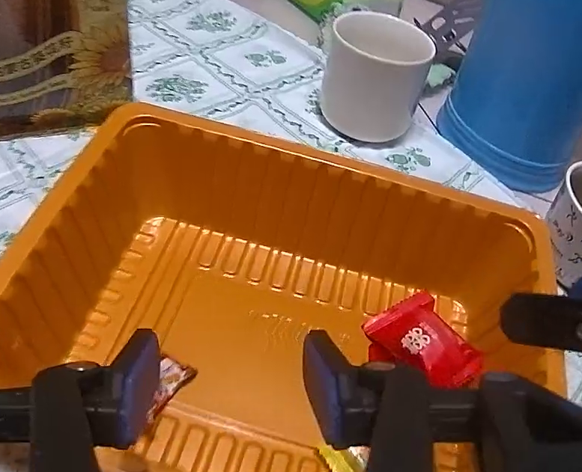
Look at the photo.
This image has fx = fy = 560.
Query: Which of these is closer to the viewer: the small brownish wrapped snack @ (174, 381) or the orange tray @ (174, 152)?
Result: small brownish wrapped snack
Query: which is deeper the spot at pixel (455, 425) or the plain white mug @ (372, 73)
Result: plain white mug @ (372, 73)
Query: Tell me: the spot at pixel (252, 69) or the yellow wrapper @ (342, 470), which is nearer the camera?
Result: yellow wrapper @ (342, 470)
Query: What's the range from the camera to the spot at pixel (234, 263)? I need it in cm. Digits only.
Result: 34.1
Query: What's the distance to the spot at pixel (410, 442) from the camera position? I need it in cm. Digits only.
Result: 7.8
